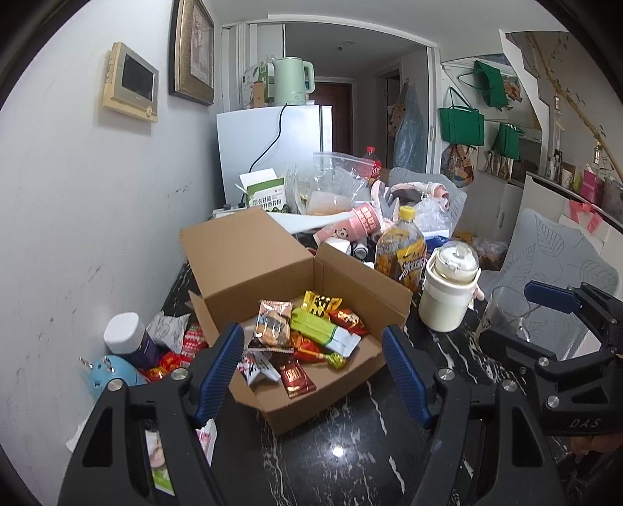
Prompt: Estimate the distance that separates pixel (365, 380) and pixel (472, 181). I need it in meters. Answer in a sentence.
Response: As the crow flies, pixel (365, 380) to pixel (472, 181) is 2.133 m.

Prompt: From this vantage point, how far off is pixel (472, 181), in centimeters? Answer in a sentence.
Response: In this image, the depth of pixel (472, 181) is roughly 168.6 cm.

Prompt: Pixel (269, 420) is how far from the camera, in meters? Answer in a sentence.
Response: In camera coordinates, pixel (269, 420) has a depth of 0.223 m.

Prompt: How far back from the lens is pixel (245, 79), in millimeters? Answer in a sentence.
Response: Pixel (245, 79) lies at roughly 1029 mm from the camera.

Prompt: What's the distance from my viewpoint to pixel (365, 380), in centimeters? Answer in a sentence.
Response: In camera coordinates, pixel (365, 380) has a depth of 32.7 cm.

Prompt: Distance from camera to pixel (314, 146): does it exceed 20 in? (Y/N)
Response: Y

